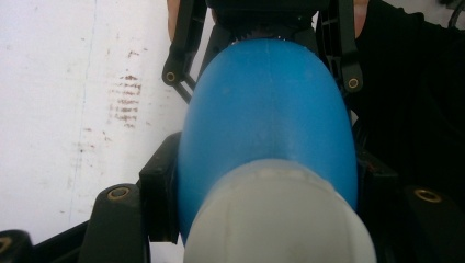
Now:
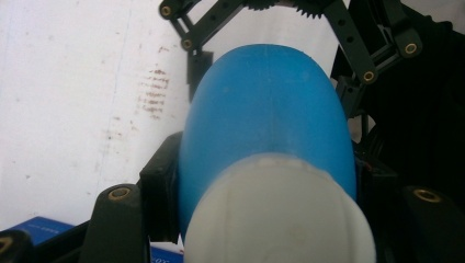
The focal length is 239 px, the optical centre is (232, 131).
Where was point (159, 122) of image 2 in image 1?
[134, 130]
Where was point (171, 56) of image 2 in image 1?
[142, 60]
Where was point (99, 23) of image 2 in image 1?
[61, 29]
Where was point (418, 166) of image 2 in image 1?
[401, 157]
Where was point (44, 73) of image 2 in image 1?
[3, 86]
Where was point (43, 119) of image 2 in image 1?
[6, 136]
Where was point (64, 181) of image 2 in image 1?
[34, 201]
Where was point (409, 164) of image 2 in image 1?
[393, 156]
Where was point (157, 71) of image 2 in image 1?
[128, 77]
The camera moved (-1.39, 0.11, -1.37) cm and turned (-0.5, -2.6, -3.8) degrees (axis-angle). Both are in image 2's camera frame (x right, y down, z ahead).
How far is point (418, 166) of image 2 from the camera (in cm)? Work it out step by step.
In image 1: (401, 157)
Lens distortion: small
Without the rotation = (401, 157) rotated by (0.5, 2.6, 3.8) degrees = (415, 168)
Shift in x = 415 − 418 = -3 px, too small to triangulate
Depth by eye ≈ 39.2 cm
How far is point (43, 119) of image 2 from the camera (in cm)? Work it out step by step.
In image 1: (6, 136)
Lens distortion: small
Without the rotation = (6, 136) rotated by (0.5, 2.6, 3.8) degrees = (26, 120)
Shift in x = 26 − 43 = -17 px
Pixels from centre = 26 − 232 = -206 px
Depth = (focal length × move right − pixels from centre × move ahead) / shift = (239 × (-1.39) − (-206) × (-1.37)) / (-17) = (-332.21 − 282.22) / (-17) = -614.43 / (-17) = 36.1 cm
